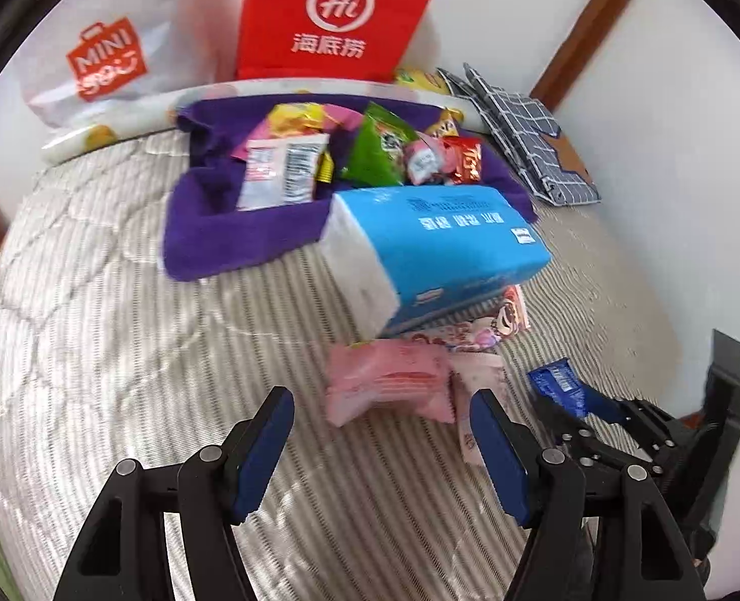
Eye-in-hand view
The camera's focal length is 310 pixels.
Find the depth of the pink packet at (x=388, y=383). 6.0in
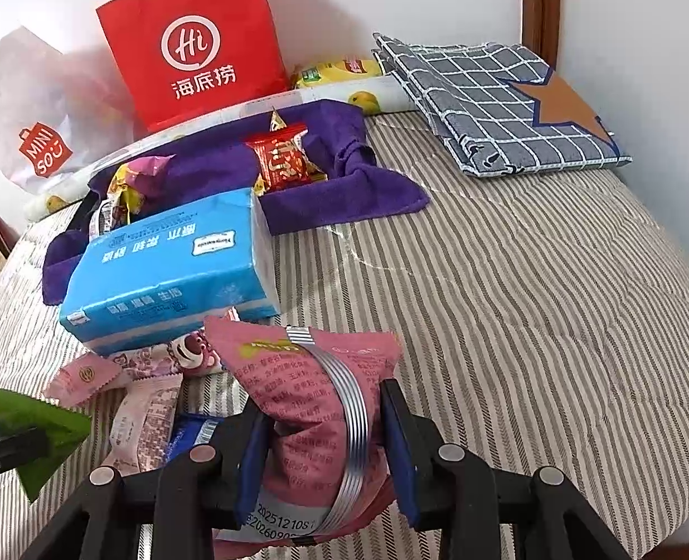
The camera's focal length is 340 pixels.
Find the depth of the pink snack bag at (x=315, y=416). 3.5in
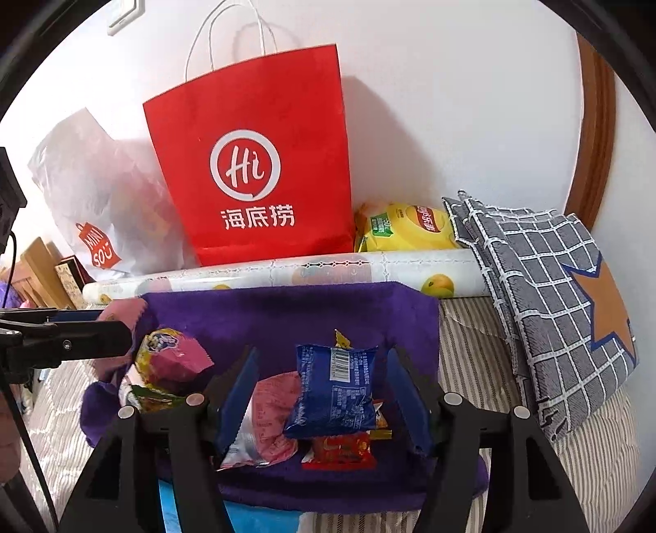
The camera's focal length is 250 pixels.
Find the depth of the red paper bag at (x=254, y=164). 9.4in
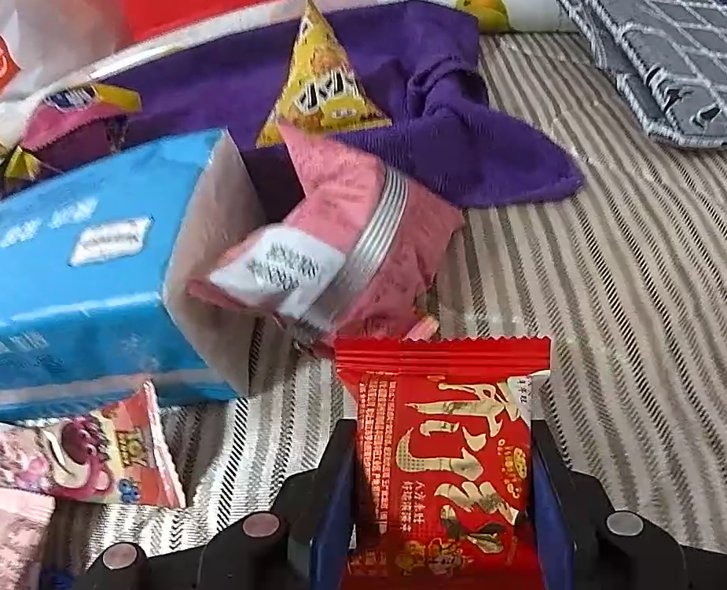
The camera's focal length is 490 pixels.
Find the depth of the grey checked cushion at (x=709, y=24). 9.6in
